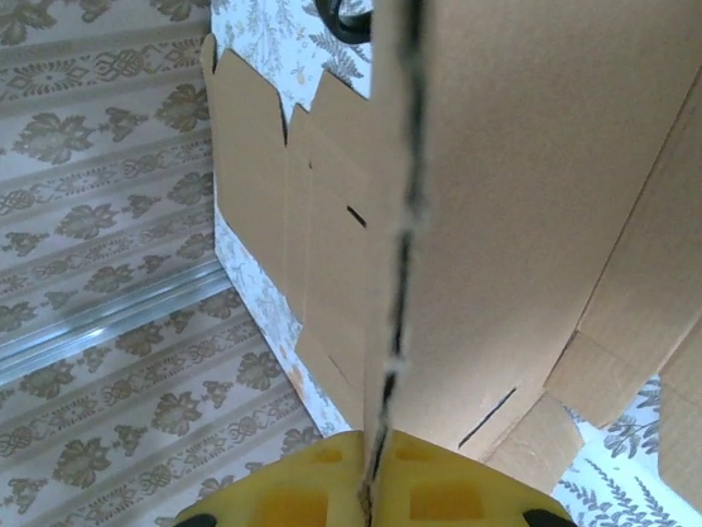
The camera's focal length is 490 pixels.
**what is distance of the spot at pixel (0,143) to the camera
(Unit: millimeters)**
roughly 464mm

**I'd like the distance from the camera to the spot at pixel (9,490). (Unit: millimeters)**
roughly 648mm

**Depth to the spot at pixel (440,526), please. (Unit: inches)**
roughly 2.4in

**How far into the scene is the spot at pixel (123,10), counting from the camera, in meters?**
roughly 0.426m

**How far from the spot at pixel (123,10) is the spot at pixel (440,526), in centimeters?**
roughly 48.8cm

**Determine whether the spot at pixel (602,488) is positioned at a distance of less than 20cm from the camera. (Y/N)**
N

